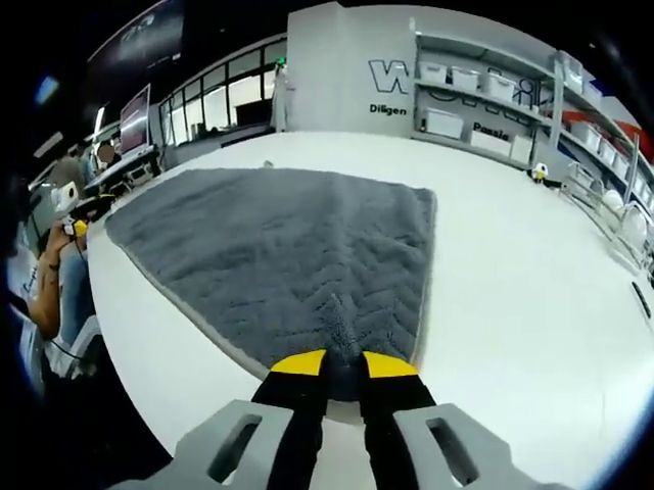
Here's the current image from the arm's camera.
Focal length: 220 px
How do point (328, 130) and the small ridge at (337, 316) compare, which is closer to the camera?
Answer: the small ridge at (337, 316)
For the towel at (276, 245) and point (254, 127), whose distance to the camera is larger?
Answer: point (254, 127)
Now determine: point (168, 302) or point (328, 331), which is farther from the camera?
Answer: point (168, 302)
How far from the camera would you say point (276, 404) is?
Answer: 0.060 m
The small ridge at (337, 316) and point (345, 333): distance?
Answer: 0.013 m
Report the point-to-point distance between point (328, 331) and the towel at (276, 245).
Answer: 0.109 m
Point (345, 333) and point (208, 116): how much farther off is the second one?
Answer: 3.543 m
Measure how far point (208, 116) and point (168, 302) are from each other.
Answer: 5.649 m
